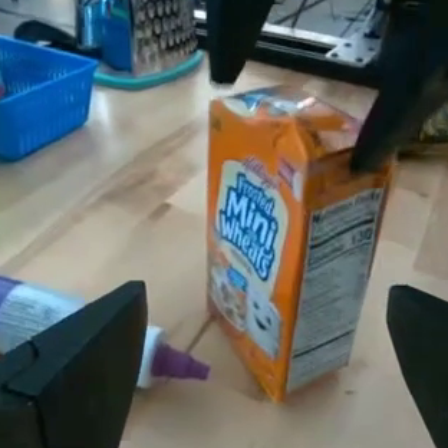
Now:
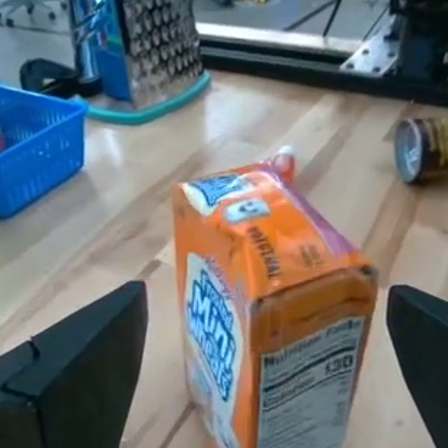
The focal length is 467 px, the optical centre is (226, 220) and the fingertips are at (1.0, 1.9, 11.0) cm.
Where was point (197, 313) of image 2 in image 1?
[232, 216]
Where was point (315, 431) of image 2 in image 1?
[340, 302]
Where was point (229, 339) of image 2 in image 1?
[269, 223]
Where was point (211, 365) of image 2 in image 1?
[249, 255]
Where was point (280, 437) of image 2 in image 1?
[316, 302]
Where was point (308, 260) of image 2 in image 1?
[344, 136]
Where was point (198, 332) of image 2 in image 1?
[233, 232]
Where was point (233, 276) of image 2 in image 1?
[276, 162]
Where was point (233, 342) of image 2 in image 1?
[274, 223]
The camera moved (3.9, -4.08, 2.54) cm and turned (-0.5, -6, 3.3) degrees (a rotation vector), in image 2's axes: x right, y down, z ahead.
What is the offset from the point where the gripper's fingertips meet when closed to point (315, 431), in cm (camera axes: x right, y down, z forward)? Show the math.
Match in image 1: (340, 302)
Lens distortion: small
With the camera's turn undone = (340, 302) rotated by (0.5, 6, -3.3) degrees = (398, 292)
Shift in y = 292 - 431 = -139 px
Pixels from centre = 292 - 220 = 72 px
Depth = (focal length * move down - pixels from centre * move ahead) / shift = (467 * (-4.08) - 72 * 2.54) / (-139) = (-1905.36 - 182.88) / (-139) = -2088.24 / (-139) = 15.0 cm
Right of the camera = (x - centre x) * depth / focal length = (315 - 226) * 15.0 / 467 = 2.9 cm
Down from the camera = (y - centre y) * depth / focal length = (431 - 220) * 15.0 / 467 = 6.8 cm
Offset = (right, down, depth) - fingertips = (2.9, 6.8, 15.0) - (1.0, 1.9, 11.0) = (1.9, 4.9, 4.0) cm
Between the fingers? no
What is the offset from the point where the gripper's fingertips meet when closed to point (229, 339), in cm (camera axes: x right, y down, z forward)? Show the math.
Match in image 1: (269, 223)
Lens distortion: small
With the camera's turn undone = (269, 223) rotated by (0.5, 6, -3.3) degrees = (319, 215)
Shift in y = 215 - 339 = -124 px
Pixels from centre = 215 - 220 = -5 px
Depth = (focal length * move down - pixels from centre * move ahead) / shift = (467 * (-4.08) - (-5) * 2.54) / (-124) = (-1905.36 - (-12.7)) / (-124) = -1892.66 / (-124) = 15.3 cm
Right of the camera = (x - centre x) * depth / focal length = (229 - 226) * 15.3 / 467 = 0.1 cm
Down from the camera = (y - centre y) * depth / focal length = (339 - 220) * 15.3 / 467 = 3.9 cm
Offset = (right, down, depth) - fingertips = (0.1, 3.9, 15.3) - (1.0, 1.9, 11.0) = (-0.9, 2.0, 4.3) cm
Between the fingers? no
